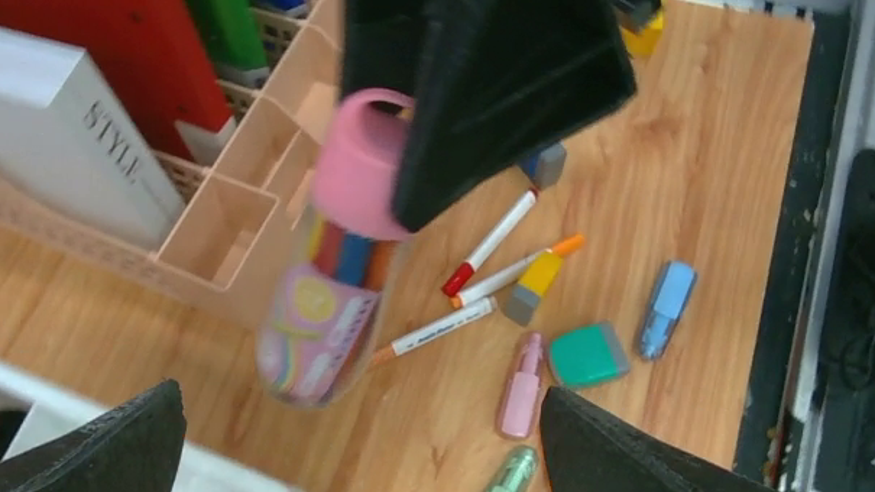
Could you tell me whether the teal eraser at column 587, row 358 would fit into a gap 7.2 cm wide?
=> Yes
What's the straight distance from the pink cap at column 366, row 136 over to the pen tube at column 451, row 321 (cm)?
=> 31.7 cm
